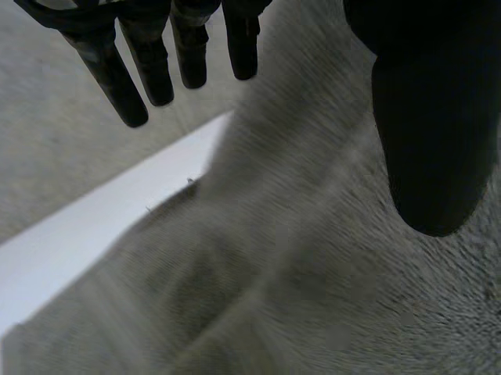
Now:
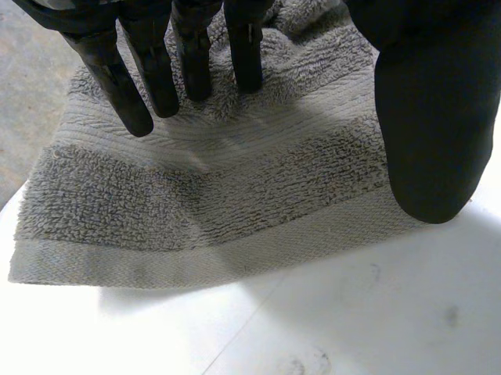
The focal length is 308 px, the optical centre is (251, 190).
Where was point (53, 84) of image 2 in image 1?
[7, 192]
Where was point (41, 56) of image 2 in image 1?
[6, 165]
